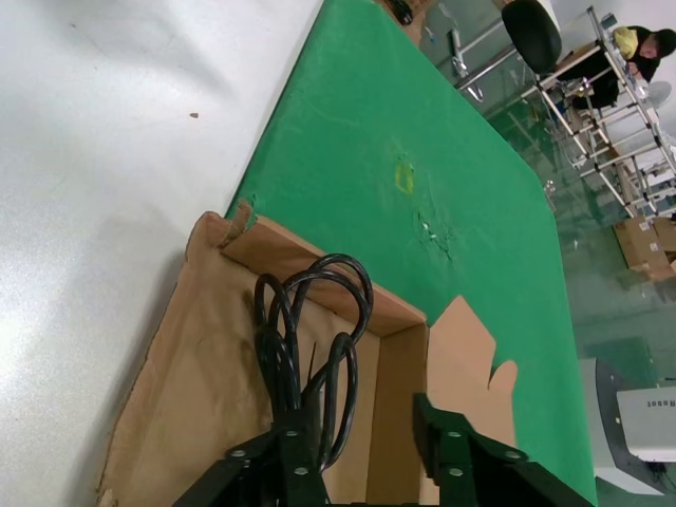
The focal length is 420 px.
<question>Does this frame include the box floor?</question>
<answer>Yes</answer>
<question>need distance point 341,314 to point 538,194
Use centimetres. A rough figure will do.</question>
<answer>Approximately 62 cm</answer>
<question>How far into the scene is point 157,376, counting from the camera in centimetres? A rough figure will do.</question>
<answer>Approximately 23 cm</answer>
